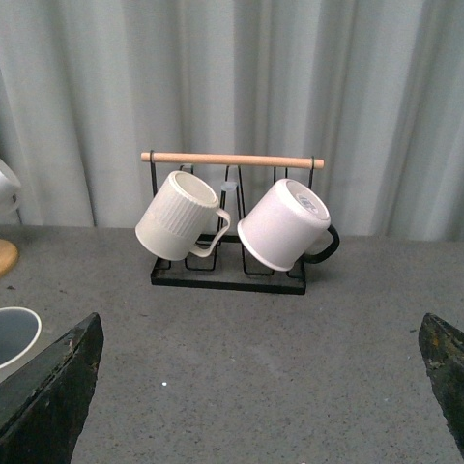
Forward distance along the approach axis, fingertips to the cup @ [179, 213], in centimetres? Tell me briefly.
35.8 centimeters.
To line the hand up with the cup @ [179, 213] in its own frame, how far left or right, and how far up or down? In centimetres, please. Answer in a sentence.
Move 6.3 centimeters to the left and 14.7 centimeters down.
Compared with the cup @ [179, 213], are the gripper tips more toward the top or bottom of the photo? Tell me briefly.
The gripper tips are closer to the bottom edge than the cup @ [179, 213].
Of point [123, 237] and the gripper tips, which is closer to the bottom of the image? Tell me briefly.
The gripper tips are closer to the bottom edge than point [123, 237].
